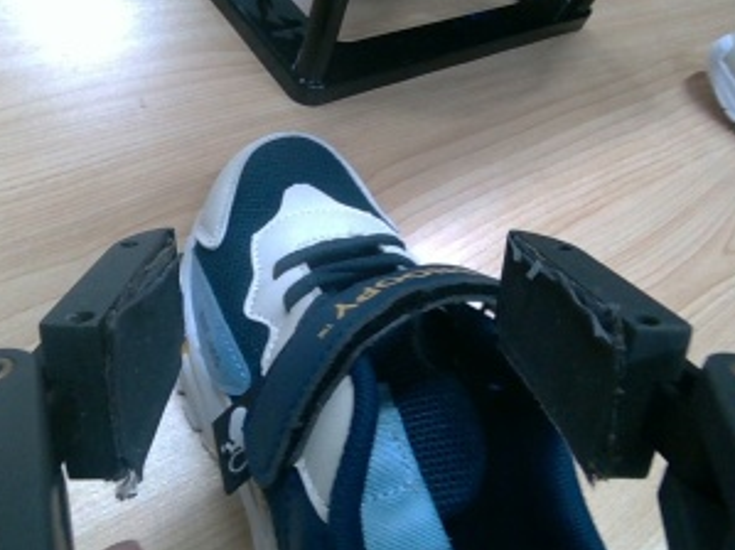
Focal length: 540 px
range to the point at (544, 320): 9.2 cm
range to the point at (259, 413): 12.1 cm
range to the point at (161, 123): 24.8 cm
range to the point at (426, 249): 25.9 cm
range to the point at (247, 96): 27.4 cm
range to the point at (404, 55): 31.7 cm
